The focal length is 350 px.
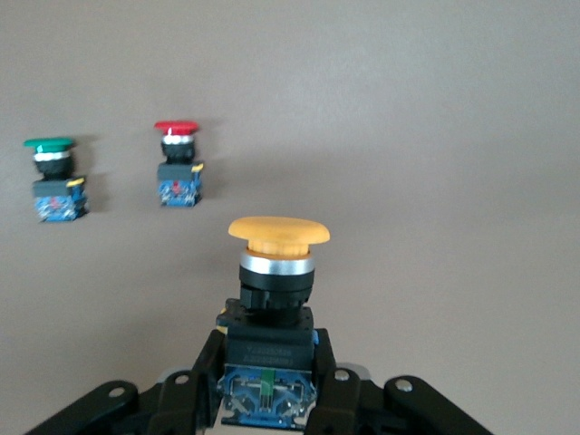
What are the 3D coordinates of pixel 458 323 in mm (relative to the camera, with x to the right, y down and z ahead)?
(186, 117, 391)

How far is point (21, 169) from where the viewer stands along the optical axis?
1.148 ft

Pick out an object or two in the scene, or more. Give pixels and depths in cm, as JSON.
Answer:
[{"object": "yellow button", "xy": [276, 271], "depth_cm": 13.1}]

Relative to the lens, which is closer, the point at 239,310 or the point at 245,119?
the point at 239,310

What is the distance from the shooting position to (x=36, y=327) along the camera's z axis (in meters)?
0.394

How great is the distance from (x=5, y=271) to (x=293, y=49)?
0.382 m

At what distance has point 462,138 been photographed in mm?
341

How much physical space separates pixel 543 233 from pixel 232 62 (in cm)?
35.9

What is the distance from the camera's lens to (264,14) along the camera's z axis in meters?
0.314

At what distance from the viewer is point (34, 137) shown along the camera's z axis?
342mm

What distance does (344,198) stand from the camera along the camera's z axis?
14.02 inches

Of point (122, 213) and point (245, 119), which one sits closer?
point (245, 119)

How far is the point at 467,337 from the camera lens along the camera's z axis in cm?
39.5

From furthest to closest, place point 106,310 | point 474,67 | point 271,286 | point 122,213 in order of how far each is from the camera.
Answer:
point 106,310
point 122,213
point 474,67
point 271,286

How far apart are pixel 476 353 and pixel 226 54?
1.373 ft

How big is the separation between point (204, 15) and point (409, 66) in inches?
7.61

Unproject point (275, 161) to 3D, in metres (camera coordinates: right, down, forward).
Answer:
(-0.016, -0.056, 0.347)

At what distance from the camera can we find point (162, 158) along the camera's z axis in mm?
347
